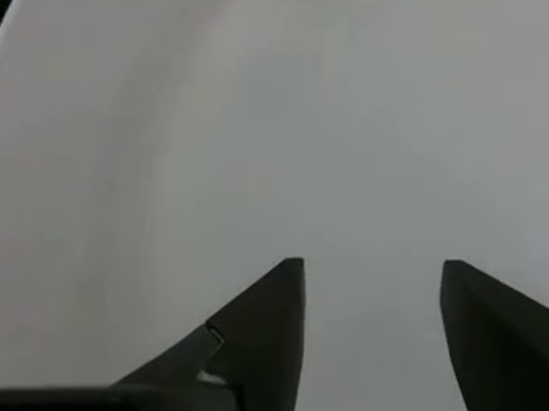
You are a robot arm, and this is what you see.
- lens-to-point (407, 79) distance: 15.7 centimetres.
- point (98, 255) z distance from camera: 15.4 centimetres.
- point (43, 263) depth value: 14.5 centimetres.
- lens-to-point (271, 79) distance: 16.1 centimetres.
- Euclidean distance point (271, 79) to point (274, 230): 4.7 centimetres.
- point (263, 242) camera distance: 15.9 centimetres.
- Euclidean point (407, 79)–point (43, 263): 11.8 centimetres.
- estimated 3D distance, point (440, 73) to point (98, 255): 11.7 centimetres.
